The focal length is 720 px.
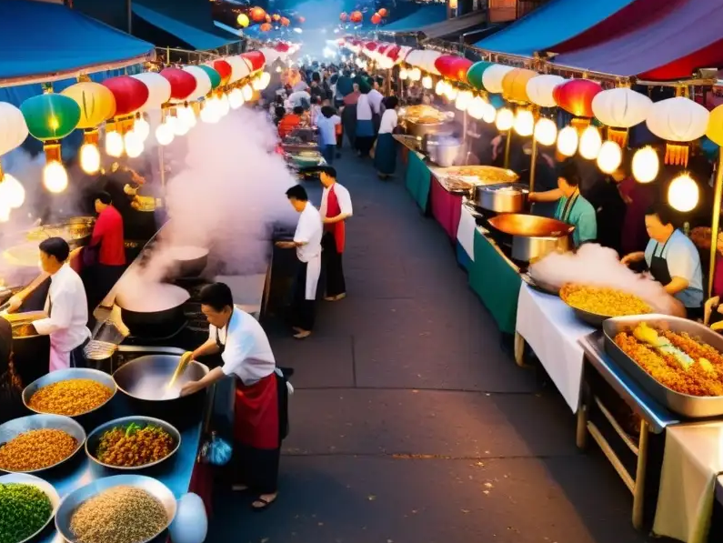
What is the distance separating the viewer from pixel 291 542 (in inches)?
205

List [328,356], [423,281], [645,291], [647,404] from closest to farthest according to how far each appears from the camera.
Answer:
[647,404]
[645,291]
[328,356]
[423,281]

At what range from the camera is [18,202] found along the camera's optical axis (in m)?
5.01

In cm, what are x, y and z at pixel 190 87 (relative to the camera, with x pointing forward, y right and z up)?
(834, -202, 217)

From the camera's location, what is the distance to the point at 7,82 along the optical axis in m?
6.57

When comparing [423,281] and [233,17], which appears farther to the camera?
[233,17]

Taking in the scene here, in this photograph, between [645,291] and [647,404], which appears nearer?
[647,404]

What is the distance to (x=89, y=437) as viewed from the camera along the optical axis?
14.9 feet

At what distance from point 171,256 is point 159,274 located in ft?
1.09

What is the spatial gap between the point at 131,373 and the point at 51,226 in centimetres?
459

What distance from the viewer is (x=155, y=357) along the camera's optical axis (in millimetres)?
5435

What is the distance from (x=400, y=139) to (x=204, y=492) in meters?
12.9

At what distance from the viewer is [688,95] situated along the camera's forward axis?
21.0 ft

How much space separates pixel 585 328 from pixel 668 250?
106cm

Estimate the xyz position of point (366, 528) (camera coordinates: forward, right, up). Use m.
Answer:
(5.36, 0.04, -1.88)

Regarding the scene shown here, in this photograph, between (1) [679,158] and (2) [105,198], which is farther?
(2) [105,198]

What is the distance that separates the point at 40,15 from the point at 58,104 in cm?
620

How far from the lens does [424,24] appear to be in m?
28.3

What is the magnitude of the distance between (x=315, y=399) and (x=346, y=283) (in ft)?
11.7

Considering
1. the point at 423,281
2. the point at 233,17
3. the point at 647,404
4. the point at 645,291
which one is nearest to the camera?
the point at 647,404

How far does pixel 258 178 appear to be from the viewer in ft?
34.8

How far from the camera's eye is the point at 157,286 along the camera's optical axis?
692 centimetres

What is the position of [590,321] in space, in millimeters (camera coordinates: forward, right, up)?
(6344, 1972, -427)
